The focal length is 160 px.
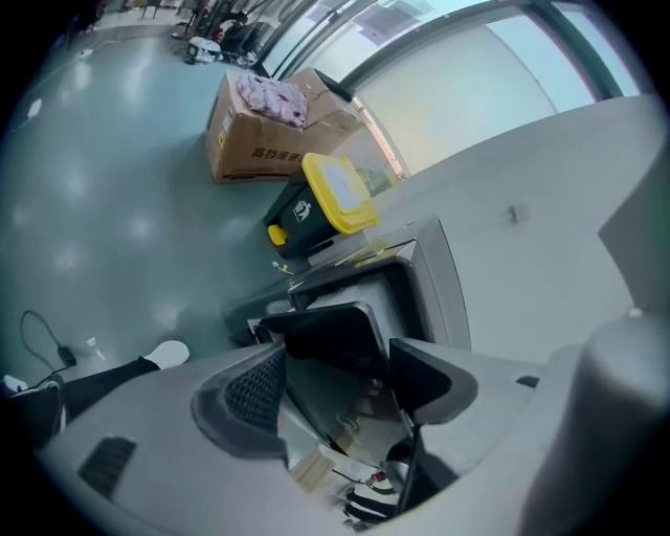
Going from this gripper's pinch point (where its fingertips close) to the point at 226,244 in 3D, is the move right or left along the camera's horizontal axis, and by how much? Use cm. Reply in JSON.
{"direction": "left", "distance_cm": 58.8}

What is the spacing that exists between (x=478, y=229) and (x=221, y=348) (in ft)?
4.48

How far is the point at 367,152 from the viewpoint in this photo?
3.603ft

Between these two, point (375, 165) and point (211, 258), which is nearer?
point (211, 258)

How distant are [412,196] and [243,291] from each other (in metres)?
1.00

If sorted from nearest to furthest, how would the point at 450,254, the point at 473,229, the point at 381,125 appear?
the point at 450,254 < the point at 473,229 < the point at 381,125

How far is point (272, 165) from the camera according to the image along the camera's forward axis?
2.788 ft

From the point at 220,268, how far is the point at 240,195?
0.46 meters

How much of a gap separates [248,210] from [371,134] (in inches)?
42.35

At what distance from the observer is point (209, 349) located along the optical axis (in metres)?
0.55

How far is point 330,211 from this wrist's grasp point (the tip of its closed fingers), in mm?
544

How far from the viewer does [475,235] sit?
0.64 metres

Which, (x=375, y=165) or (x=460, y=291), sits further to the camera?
(x=375, y=165)

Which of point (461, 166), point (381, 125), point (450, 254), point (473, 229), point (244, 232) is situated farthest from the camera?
point (381, 125)

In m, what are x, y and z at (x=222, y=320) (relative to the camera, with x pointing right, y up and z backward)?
(-0.543, -0.262, -0.629)

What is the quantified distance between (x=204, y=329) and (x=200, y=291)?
0.17 meters

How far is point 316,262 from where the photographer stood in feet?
3.43

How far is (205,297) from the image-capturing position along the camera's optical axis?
603mm

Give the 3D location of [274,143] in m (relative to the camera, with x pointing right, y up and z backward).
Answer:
(-0.330, 0.644, -0.680)

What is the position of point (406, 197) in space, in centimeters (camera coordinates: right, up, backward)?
(36.4, 35.9, -75.2)

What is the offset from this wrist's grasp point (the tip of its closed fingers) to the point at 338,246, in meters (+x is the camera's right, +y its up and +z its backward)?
(0.000, 0.168, -0.823)

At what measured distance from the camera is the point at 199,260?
617 millimetres

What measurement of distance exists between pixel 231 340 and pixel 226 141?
0.92 meters

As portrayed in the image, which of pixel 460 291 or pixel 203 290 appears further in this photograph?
pixel 203 290

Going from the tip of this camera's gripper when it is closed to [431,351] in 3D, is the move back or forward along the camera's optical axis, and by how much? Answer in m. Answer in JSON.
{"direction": "back", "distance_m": 0.049}

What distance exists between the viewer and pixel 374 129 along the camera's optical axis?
3.219ft

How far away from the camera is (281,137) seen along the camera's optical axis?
65.6 centimetres
